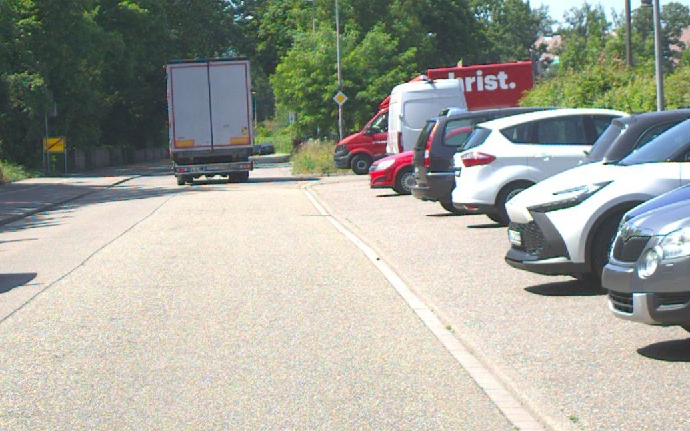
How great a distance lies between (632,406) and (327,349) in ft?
13.1

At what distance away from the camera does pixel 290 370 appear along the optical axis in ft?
49.4

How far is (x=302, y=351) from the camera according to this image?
16274 millimetres

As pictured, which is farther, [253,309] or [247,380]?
[253,309]

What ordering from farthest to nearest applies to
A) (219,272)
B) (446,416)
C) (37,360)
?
(219,272), (37,360), (446,416)

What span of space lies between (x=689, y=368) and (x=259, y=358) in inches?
120

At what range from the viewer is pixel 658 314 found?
14.5 m

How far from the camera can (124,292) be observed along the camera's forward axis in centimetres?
2224

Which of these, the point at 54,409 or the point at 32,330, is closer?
the point at 54,409

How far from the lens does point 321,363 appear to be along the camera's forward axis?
15.6 metres

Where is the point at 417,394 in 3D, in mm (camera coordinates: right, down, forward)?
(426, 1059, 13614)

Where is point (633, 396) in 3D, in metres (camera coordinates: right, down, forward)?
(1.65, 1.03, 13.18)

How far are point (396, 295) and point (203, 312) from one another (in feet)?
8.33

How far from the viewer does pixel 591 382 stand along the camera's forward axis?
13947 mm

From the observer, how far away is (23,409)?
12.9m

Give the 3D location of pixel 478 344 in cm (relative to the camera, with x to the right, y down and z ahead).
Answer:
(98, 95, 1694)

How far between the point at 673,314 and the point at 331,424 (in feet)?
10.1

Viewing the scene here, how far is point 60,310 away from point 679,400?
26.9 feet

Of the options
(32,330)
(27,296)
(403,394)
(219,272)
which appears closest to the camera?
(403,394)

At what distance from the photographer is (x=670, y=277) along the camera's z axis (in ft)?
47.3

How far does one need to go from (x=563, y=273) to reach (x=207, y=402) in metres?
7.30

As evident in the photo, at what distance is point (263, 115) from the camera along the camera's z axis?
6895 cm

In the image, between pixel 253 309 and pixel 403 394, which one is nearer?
pixel 403 394
